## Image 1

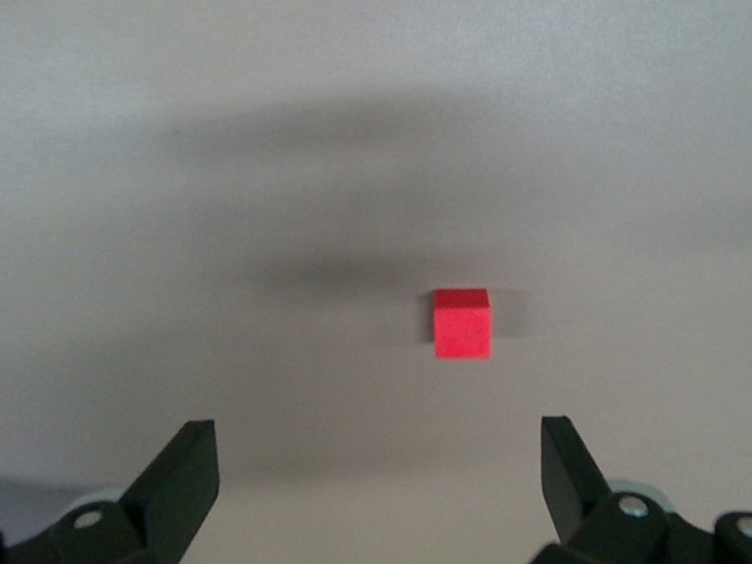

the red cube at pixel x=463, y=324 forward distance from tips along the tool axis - 17.8 centimetres.
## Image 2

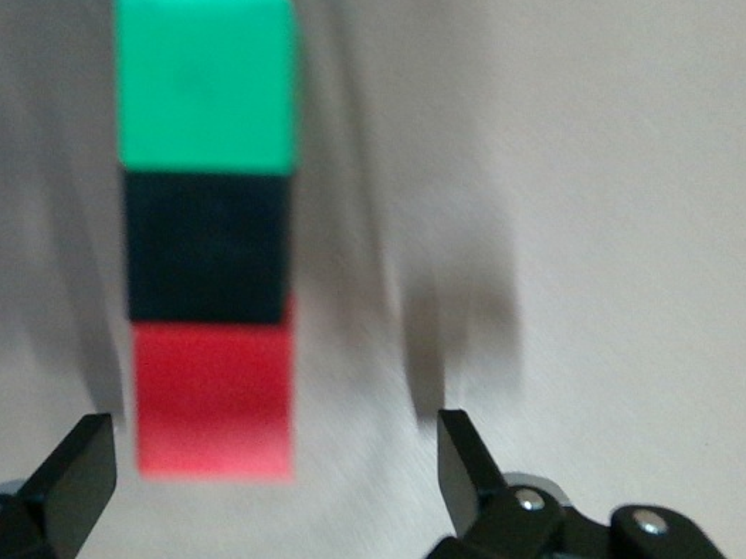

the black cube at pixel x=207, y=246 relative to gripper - Left 1.2 centimetres, up 5.9 centimetres and back 3.8 centimetres.
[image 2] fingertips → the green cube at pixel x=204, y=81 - 10.3 centimetres.
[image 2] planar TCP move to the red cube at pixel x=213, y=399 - Left 1.2 centimetres and up 2.3 centimetres.
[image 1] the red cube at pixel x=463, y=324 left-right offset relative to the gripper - Right 4.2 centimetres.
